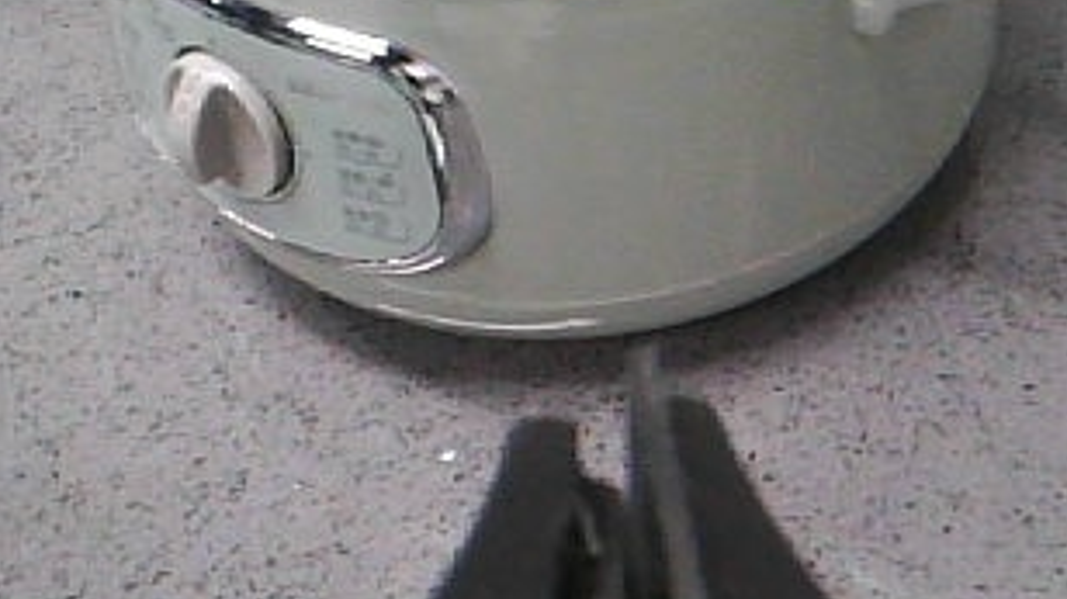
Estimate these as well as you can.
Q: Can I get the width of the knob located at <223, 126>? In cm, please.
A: 3.8 cm
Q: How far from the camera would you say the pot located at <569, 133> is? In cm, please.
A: 38.3 cm
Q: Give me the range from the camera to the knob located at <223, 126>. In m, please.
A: 0.404 m
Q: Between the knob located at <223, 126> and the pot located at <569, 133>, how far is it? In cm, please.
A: 8.5 cm
